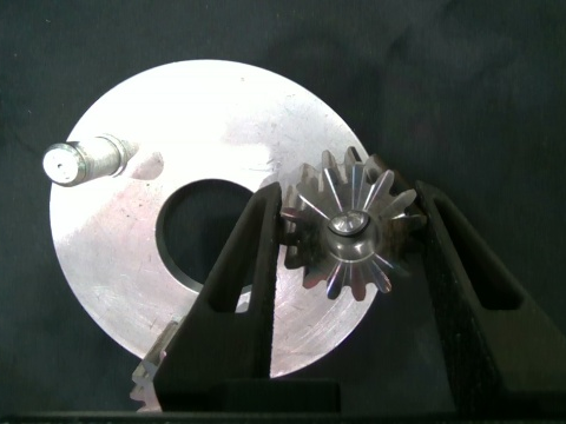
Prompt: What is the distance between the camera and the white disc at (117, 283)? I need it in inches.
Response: Approx. 6.5 in

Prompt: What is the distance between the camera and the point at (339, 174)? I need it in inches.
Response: Approx. 4.2 in

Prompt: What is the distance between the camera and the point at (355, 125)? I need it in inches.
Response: Approx. 5.7 in

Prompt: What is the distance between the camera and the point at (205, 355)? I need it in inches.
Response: Approx. 2.7 in

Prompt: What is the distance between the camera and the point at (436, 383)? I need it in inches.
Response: Approx. 6.8 in

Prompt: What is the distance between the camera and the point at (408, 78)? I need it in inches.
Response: Approx. 5.5 in

